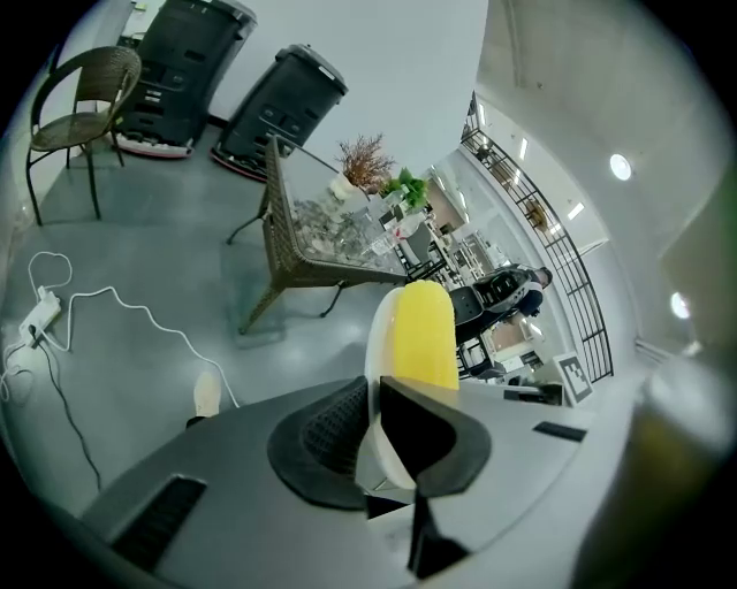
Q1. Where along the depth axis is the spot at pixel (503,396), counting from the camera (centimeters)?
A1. The depth is 12.6 cm.

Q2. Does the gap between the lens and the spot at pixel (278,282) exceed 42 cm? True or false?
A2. True

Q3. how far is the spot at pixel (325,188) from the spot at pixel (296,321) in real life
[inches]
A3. The distance is about 29.6 in.

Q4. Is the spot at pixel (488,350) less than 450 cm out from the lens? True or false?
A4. True

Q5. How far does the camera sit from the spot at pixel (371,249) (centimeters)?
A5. About 67.1 cm.

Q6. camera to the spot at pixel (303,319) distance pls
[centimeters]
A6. Maybe 104.6 cm.

